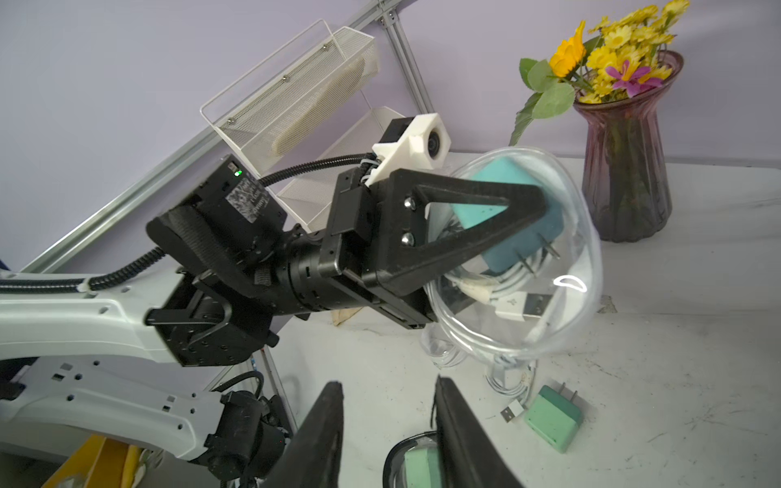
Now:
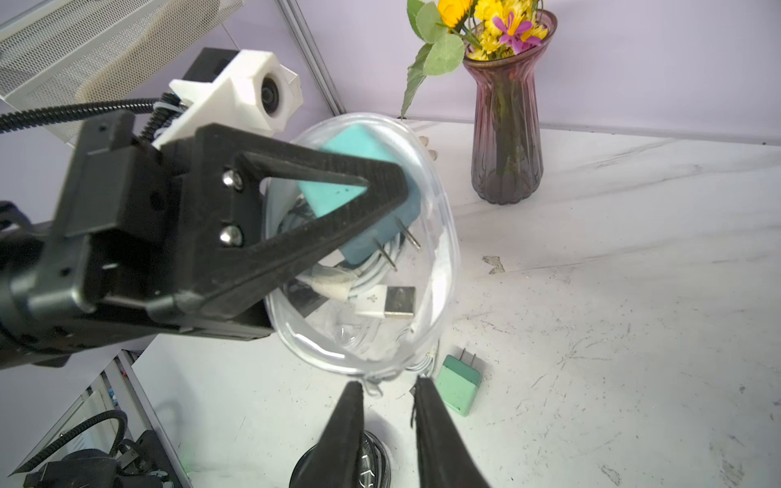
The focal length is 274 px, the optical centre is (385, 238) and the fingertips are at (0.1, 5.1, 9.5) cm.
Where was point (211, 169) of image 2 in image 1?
[398, 197]
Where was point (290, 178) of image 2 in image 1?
[446, 202]
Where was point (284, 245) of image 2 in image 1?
[442, 247]
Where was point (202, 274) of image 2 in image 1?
[391, 261]
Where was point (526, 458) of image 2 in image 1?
out of view
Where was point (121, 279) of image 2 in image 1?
[351, 261]
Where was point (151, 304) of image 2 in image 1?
[364, 277]
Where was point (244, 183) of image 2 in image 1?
[416, 205]
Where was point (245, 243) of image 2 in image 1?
[416, 244]
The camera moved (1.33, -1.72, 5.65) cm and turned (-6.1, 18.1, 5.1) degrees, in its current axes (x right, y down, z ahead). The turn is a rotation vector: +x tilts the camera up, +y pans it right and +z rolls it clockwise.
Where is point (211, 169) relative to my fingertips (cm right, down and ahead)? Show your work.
In image 1: (398, 197)
Lens distortion: small
Corrected for the turn = (398, 197) rotated by (6.1, -18.1, -5.1) degrees = (304, 167)
Disparity in x = 304 - 211 = 93 px
Pixels from centre = 304 - 385 = -81 px
Depth = (focal length × move right - pixels from centre × move ahead) / disparity = (274 × 1.33 - (-81) × 5.65) / 93 = (364.42 - (-457.65)) / 93 = 822.07 / 93 = 8.8 cm
Right of the camera = (x - centre x) × depth / focal length = (211 - 385) × 8.8 / 274 = -5.6 cm
Down from the camera = (y - centre y) × depth / focal length = (169 - 238) × 8.8 / 274 = -2.2 cm
Offset = (right, down, depth) - fingertips = (-5.6, -2.2, 8.8) - (0.1, 5.1, 9.5) = (-5.7, -7.3, -0.7) cm
Is that point where the fingertips would close? no
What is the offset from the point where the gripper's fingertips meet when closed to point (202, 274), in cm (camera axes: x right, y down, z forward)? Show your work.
In image 1: (391, 261)
Lens distortion: small
Corrected for the turn = (391, 261) rotated by (6.1, -18.1, -5.1) degrees = (303, 235)
Disparity in x = 303 - 202 = 101 px
Pixels from centre = 303 - 385 = -82 px
Depth = (focal length × move right - pixels from centre × move ahead) / disparity = (274 × 1.33 - (-82) × 5.65) / 101 = (364.42 - (-463.3)) / 101 = 827.72 / 101 = 8.2 cm
Right of the camera = (x - centre x) × depth / focal length = (202 - 385) × 8.2 / 274 = -5.5 cm
Down from the camera = (y - centre y) × depth / focal length = (274 - 238) × 8.2 / 274 = 1.1 cm
Offset = (right, down, depth) - fingertips = (-5.5, 1.1, 8.2) - (0.1, 5.1, 9.5) = (-5.6, -4.0, -1.3) cm
Is that point where the fingertips would close? no
